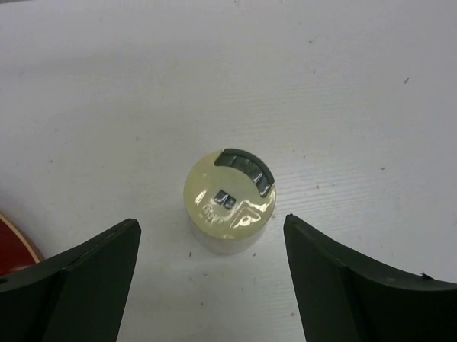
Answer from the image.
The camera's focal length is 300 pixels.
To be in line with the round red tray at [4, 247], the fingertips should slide 17.4cm left.
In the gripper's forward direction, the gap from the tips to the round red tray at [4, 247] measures 3.9cm.
